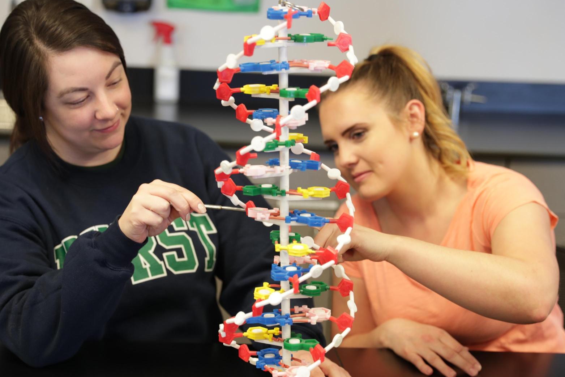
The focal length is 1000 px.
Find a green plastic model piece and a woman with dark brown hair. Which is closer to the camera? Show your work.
Green plastic model piece: at (263, 190), depth ≈ 135.9 cm
Woman with dark brown hair: at (95, 189), depth ≈ 186.2 cm
Depths: 135.9 < 186.2
Answer: green plastic model piece
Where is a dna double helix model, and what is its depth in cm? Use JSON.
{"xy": [280, 167], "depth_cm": 134.9}
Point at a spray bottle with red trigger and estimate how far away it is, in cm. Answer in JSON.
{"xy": [165, 66], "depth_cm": 355.6}
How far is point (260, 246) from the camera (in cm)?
190.8
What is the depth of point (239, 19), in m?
3.601
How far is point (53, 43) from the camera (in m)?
1.759
